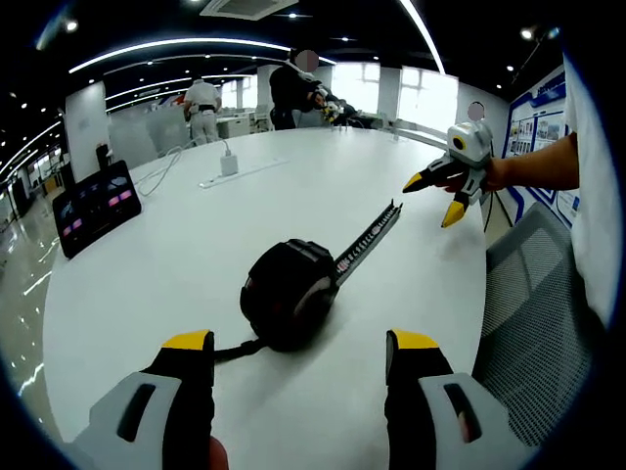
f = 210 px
the spot at x=420, y=208 z-depth:
0.42 m.
dist the spot at x=436, y=340 to the spot at x=172, y=248:
0.37 m.
nearer of the spot at x=436, y=340 and the spot at x=371, y=78:
The spot at x=436, y=340.
camera distance the spot at x=282, y=158 minus the spot at x=246, y=408:
0.54 m.
3D dist the spot at x=282, y=158 to the spot at x=371, y=78:
5.63 m.
depth to the spot at x=172, y=248:
0.27 m.
the spot at x=159, y=237 depth estimate:
0.28 m.
